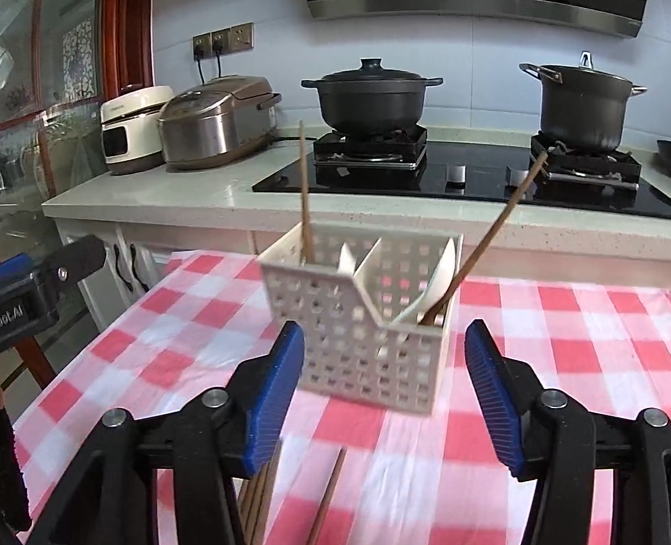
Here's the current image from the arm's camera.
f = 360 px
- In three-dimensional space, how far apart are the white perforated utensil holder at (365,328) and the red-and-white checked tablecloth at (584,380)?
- about 10 inches
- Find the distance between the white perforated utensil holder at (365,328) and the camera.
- about 11 inches
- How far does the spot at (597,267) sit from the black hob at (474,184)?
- about 10 inches
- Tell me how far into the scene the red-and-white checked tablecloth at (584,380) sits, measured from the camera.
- about 12 inches
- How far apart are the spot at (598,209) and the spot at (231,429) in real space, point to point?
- about 23 inches
